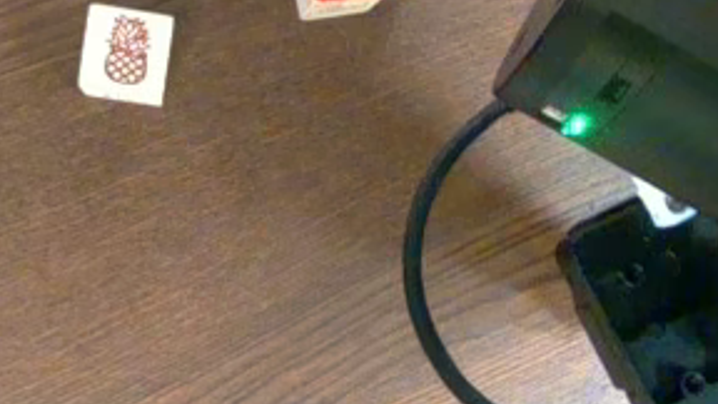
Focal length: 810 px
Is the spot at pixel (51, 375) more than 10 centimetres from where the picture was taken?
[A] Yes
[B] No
[A] Yes
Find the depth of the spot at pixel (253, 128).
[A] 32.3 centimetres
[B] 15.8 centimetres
[A] 32.3 centimetres
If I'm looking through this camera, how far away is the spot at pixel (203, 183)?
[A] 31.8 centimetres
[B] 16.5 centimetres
[A] 31.8 centimetres
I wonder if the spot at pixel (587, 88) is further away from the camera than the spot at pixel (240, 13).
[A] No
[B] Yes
[A] No
